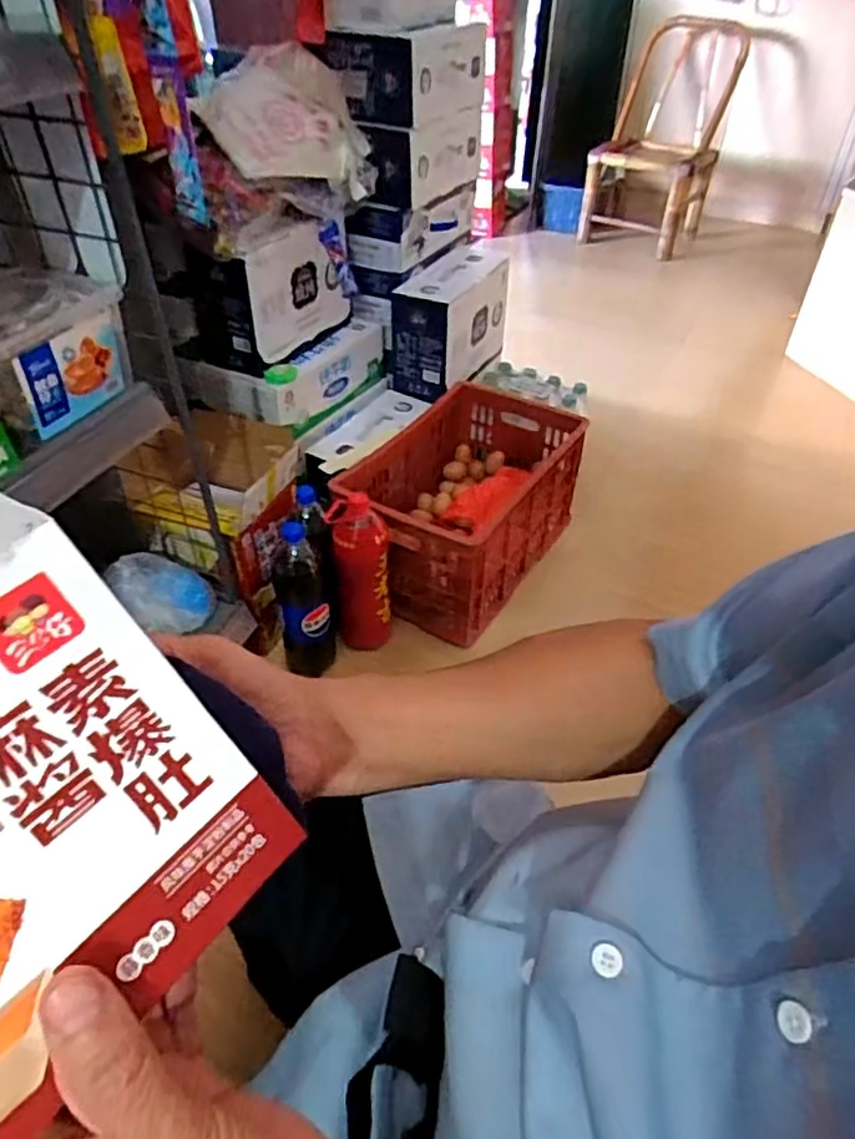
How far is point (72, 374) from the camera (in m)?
0.782
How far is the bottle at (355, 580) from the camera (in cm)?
118.2
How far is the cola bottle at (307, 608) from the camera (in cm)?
112.6
